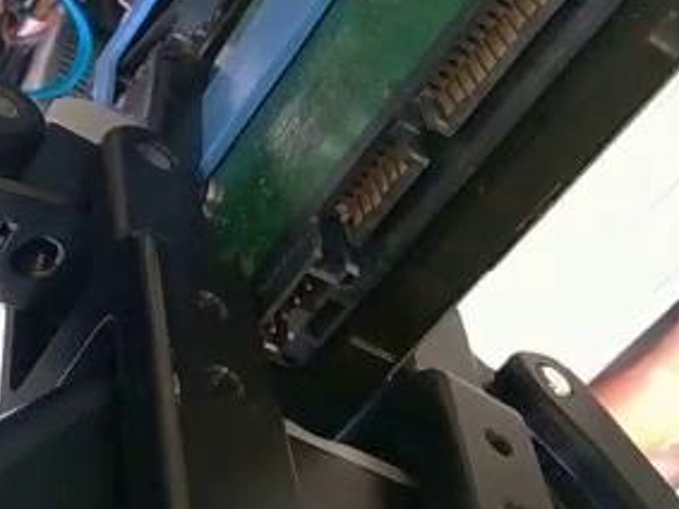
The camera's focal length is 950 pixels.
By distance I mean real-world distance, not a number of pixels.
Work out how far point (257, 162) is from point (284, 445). 5.3 cm.
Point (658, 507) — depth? 11.2 cm.
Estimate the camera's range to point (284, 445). 8.2 cm.
